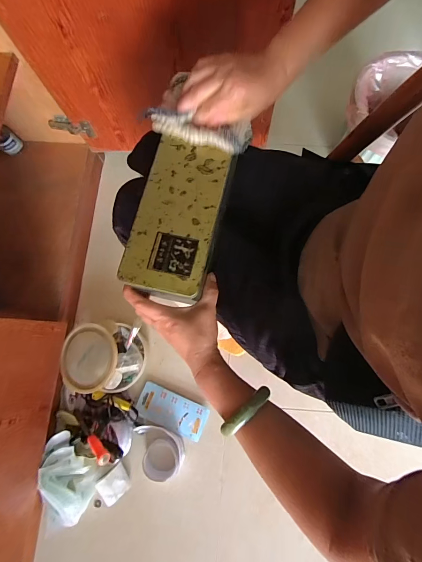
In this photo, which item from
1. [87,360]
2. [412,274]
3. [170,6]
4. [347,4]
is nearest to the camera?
[412,274]

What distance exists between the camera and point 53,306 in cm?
86.6

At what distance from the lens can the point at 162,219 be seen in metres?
0.358

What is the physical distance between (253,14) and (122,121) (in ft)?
1.318

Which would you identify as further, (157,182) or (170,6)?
(170,6)

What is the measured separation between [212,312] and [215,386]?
0.274 feet

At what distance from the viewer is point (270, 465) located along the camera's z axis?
30.8cm

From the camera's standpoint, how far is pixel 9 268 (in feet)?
2.760

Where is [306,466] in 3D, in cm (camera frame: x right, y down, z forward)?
(9.3, 17.8, 30.6)

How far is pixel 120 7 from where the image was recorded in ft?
1.586

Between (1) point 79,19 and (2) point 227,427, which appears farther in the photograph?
(1) point 79,19

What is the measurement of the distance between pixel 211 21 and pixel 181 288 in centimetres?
49.5

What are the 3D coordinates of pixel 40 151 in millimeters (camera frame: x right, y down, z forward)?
(-499, -384, 891)

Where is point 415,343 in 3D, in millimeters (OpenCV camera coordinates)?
(120, 36, 177)

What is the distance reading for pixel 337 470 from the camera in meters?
0.305

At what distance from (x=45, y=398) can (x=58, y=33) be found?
0.761 metres

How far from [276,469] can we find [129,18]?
2.285ft

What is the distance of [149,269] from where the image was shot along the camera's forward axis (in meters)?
0.347

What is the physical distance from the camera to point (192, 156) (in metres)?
0.374

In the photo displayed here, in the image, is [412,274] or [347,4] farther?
[347,4]

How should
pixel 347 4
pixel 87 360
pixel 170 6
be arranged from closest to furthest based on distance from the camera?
pixel 347 4
pixel 170 6
pixel 87 360

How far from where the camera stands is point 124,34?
0.532 m

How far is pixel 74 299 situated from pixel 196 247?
610mm
